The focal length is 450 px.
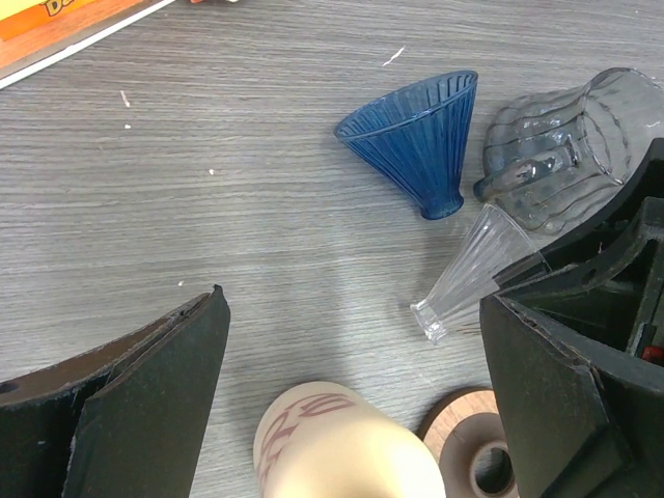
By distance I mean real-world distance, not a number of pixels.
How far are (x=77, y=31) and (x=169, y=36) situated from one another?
0.051 m

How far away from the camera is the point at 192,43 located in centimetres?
30.1

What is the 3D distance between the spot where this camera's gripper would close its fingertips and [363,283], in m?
0.159

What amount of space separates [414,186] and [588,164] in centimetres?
10.4

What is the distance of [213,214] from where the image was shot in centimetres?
29.1

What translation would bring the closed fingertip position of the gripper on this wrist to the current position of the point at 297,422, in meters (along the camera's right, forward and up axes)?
(-0.024, 0.063, -0.063)

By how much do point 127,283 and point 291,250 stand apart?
0.100 metres

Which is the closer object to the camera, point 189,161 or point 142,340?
point 142,340

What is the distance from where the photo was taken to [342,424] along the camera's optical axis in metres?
0.188

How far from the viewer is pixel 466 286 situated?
0.319m

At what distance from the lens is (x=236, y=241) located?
0.292 m

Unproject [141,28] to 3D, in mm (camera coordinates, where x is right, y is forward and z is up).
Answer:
(-121, 295, 141)

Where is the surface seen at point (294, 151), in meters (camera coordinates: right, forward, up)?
(-0.025, 0.307, 0.066)

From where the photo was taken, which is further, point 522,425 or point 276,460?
point 276,460

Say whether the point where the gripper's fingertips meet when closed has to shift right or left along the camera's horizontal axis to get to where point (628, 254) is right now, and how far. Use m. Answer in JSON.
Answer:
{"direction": "right", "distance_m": 0.108}

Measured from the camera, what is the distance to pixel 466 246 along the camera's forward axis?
1.068 feet

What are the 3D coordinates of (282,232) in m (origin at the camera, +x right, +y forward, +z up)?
(-0.032, 0.299, 0.011)

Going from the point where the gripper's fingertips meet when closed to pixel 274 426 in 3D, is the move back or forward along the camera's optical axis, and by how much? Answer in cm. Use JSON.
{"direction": "forward", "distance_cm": 9.1}

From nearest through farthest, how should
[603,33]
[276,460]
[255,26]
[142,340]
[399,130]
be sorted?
1. [142,340]
2. [276,460]
3. [399,130]
4. [255,26]
5. [603,33]

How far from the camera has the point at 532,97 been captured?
312 mm

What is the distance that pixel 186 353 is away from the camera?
4.57 inches

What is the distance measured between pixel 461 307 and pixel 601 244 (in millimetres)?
115

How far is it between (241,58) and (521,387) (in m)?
0.278

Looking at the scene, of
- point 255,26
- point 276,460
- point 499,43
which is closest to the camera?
point 276,460

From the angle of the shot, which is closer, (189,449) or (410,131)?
(189,449)

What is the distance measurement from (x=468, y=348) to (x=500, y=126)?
6.41 inches

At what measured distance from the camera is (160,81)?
0.963 ft
